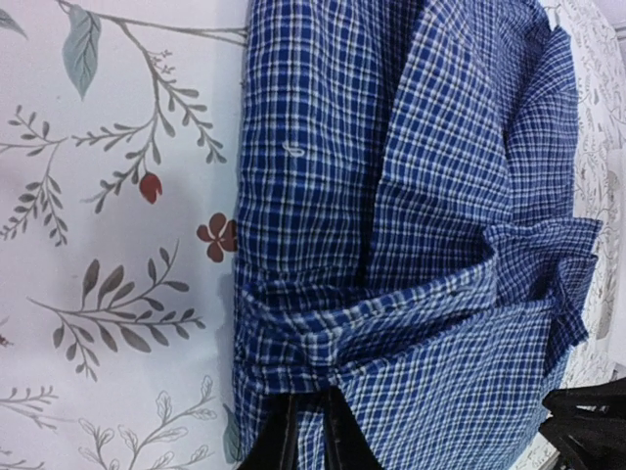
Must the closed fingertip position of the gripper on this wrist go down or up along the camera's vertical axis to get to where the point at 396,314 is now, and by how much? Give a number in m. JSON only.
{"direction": "up", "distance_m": 0.024}

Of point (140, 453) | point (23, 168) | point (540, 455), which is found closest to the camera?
point (23, 168)

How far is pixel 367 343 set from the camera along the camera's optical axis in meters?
0.106

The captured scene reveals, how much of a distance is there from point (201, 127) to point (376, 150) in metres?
0.068

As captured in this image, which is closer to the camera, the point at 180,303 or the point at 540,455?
the point at 180,303

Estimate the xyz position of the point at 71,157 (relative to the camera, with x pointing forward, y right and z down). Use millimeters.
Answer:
(94, -83, -26)

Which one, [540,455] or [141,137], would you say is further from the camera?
[540,455]

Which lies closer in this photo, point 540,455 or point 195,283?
point 195,283

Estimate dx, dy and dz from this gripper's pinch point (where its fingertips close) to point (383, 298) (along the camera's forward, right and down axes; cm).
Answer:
(0.7, 2.3, -3.1)

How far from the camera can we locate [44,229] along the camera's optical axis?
0.092 metres

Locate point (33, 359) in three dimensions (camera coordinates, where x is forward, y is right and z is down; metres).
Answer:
(0.090, -0.105, 0.049)

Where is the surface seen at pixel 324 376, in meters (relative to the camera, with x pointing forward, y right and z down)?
(0.095, 0.004, 0.044)

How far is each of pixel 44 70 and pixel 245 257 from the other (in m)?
0.104

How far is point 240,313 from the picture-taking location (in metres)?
0.116

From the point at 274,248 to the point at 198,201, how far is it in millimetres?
34

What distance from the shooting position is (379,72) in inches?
4.85

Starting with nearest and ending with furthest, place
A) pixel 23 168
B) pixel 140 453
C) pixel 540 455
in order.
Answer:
pixel 23 168 < pixel 140 453 < pixel 540 455

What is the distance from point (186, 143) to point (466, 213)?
12.6 cm

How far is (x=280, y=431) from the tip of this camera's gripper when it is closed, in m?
0.027

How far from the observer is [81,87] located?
9.2 centimetres

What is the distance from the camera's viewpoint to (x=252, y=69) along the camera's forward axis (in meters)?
0.108

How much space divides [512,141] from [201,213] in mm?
179

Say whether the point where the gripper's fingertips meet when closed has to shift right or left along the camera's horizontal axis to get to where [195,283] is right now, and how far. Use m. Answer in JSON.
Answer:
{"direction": "left", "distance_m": 0.043}

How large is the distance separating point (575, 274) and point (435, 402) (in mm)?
154

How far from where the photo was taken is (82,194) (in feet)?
0.318

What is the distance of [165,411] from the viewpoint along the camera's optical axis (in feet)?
0.373

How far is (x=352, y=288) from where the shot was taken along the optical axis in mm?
127
